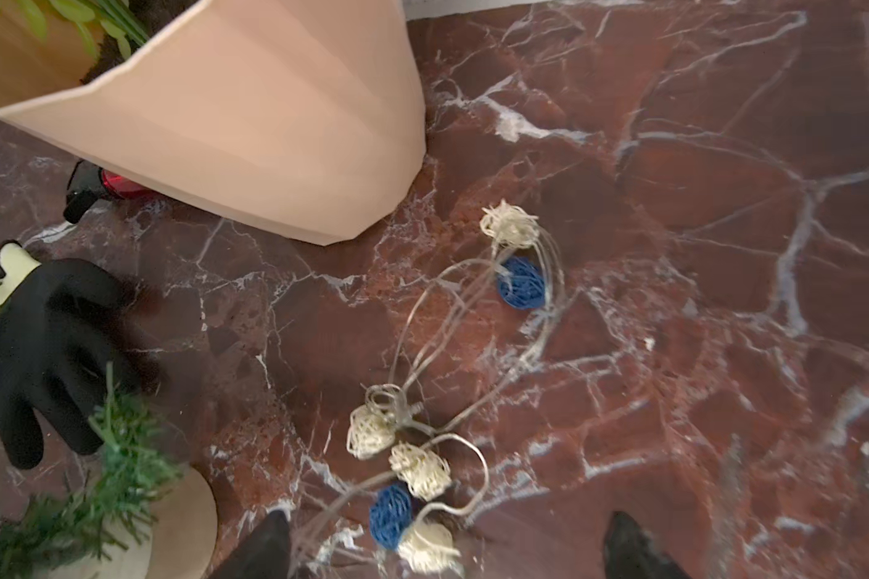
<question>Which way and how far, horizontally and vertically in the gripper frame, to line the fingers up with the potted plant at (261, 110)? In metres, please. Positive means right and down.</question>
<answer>[-0.076, -0.074]</answer>
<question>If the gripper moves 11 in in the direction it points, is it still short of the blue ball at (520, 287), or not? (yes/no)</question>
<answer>No</answer>
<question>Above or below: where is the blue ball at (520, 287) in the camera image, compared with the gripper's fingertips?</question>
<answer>Above</answer>
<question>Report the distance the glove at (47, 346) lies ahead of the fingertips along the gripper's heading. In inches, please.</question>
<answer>8.5</answer>
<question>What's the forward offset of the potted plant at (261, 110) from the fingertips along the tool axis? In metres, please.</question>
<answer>0.119</answer>
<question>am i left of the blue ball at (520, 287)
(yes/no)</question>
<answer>Yes</answer>
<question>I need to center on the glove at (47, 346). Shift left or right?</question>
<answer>left</answer>
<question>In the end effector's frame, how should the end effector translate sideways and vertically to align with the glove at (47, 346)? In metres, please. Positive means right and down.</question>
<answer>[-0.321, 0.098]</answer>
